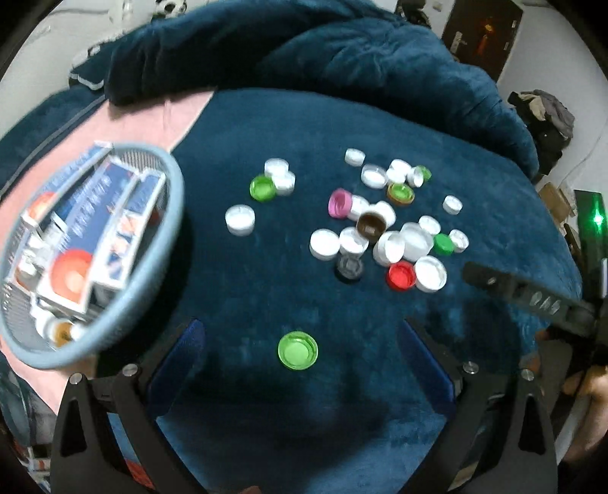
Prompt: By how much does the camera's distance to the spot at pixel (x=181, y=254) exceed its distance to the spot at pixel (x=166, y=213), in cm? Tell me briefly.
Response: Estimated 5.9 cm.

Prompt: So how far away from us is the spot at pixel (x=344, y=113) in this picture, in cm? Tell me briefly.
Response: Close to 44.2 cm.

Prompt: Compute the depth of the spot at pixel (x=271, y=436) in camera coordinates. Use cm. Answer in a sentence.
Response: I'd say 13.1 cm.

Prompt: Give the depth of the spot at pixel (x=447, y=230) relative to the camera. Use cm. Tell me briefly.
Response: 26.5 cm from the camera.

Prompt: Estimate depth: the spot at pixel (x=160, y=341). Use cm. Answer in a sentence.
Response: It's roughly 15.8 cm from the lens.

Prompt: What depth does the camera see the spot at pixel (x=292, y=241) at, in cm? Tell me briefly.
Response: Approximately 23.3 cm.

